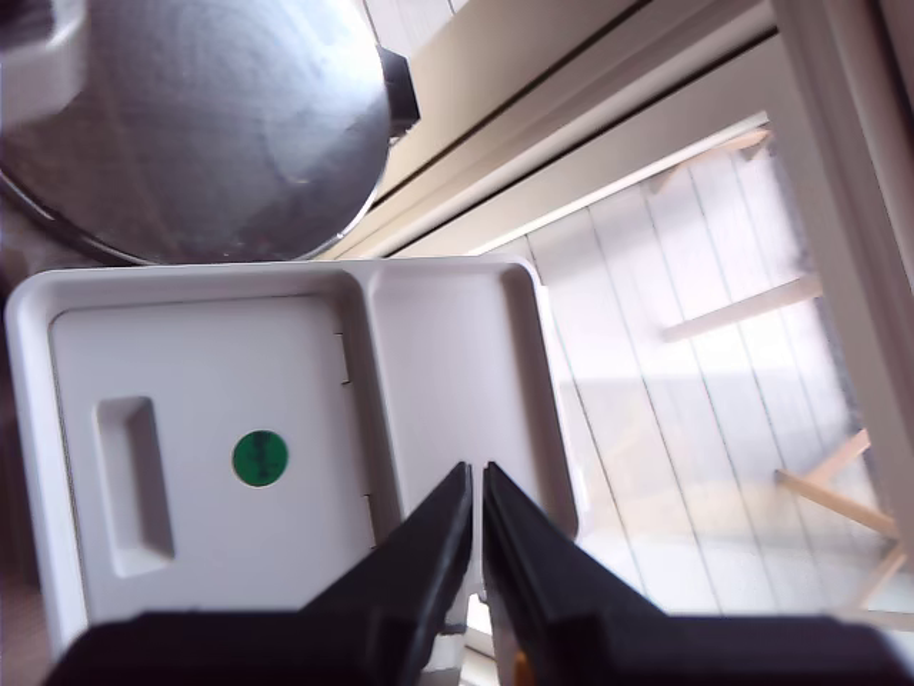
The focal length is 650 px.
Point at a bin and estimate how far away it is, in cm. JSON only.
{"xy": [444, 372], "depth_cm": 51.3}
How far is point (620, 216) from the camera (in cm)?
64.4
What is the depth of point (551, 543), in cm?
9.5
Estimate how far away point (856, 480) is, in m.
0.546
